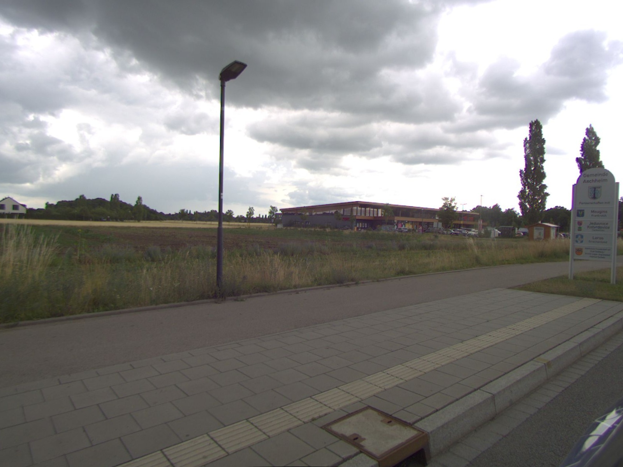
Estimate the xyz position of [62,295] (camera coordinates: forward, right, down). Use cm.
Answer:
(573, -379, 91)

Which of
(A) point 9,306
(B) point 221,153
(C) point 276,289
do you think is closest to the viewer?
(A) point 9,306

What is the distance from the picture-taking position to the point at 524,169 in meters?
59.5

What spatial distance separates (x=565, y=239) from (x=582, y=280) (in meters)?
13.8

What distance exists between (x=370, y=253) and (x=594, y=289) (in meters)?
13.8

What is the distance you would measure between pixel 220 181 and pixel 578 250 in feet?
31.9

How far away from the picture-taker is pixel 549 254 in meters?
19.3

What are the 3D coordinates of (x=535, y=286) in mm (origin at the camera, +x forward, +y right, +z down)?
(9066, 5122, 1171)

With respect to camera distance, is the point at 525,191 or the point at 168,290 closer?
the point at 168,290

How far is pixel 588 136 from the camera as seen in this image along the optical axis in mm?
53977

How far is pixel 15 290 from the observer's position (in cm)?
544

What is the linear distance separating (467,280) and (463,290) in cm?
175

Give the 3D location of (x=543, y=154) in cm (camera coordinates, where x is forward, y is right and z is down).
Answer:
(5850, 3428, -1129)

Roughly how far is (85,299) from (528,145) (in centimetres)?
6663

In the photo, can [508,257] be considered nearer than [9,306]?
No

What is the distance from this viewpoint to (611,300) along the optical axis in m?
7.50

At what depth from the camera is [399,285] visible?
939 cm

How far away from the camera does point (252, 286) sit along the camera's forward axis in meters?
7.87

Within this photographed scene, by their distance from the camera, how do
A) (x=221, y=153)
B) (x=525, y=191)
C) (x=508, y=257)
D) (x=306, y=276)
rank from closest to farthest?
(x=221, y=153)
(x=306, y=276)
(x=508, y=257)
(x=525, y=191)

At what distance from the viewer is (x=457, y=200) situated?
227 ft

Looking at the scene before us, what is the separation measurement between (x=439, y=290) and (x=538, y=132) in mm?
60772

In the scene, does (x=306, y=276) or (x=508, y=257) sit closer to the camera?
(x=306, y=276)

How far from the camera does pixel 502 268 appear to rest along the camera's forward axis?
13685 mm
